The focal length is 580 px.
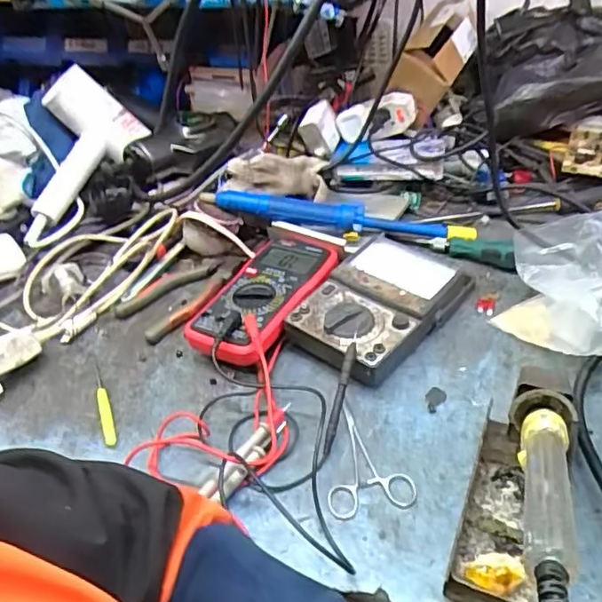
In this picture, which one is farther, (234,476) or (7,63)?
(7,63)

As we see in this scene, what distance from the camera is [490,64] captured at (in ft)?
2.607

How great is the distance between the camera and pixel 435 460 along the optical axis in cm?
48.7

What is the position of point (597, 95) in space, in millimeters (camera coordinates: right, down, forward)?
(389, -270, 759)

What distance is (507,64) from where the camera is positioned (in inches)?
31.02

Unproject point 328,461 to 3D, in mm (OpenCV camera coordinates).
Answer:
(24, 136, 490)

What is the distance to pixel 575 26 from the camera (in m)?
0.820

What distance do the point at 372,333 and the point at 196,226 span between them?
25.6 centimetres

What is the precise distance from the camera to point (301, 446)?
0.506 meters

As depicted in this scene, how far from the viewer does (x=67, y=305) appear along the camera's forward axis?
62.8 centimetres

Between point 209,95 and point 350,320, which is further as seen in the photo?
point 209,95

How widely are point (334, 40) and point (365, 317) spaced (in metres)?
0.508

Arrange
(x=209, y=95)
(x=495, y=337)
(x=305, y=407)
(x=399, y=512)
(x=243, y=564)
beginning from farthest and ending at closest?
(x=209, y=95), (x=495, y=337), (x=305, y=407), (x=399, y=512), (x=243, y=564)

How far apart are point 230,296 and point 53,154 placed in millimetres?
363

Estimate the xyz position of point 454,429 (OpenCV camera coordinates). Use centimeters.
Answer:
(13.4, 11.3, 50.7)

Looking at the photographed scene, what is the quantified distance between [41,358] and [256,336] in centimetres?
24.5

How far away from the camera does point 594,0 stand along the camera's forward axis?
83.7cm

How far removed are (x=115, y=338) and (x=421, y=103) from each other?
0.515 metres

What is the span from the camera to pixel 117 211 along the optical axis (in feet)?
2.494

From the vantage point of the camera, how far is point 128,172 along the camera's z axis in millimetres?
779

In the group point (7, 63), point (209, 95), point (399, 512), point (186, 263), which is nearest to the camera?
point (399, 512)

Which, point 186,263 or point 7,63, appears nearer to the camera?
point 186,263

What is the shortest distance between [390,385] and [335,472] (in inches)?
4.31
